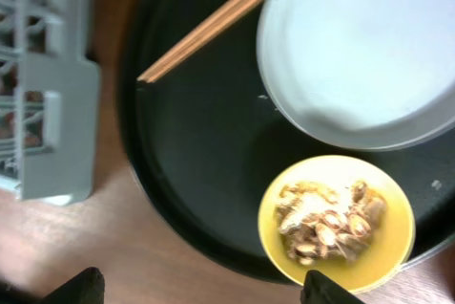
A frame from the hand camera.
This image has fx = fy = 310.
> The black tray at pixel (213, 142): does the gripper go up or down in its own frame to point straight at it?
down
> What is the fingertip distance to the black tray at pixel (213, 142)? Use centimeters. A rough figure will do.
25 centimetres
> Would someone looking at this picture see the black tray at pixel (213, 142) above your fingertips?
yes
